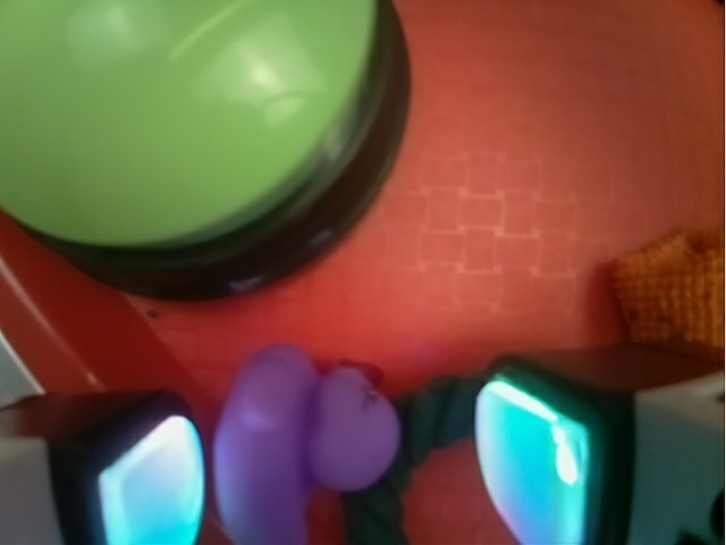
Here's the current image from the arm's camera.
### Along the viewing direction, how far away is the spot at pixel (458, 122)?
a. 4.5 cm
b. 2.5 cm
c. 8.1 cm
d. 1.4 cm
c

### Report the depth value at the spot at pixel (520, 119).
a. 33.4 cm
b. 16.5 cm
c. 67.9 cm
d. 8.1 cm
d

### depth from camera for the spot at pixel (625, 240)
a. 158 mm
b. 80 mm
b

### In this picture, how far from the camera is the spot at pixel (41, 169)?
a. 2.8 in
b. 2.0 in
b

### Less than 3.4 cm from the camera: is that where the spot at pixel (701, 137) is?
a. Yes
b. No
b

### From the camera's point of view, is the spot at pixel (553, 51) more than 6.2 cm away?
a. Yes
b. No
a

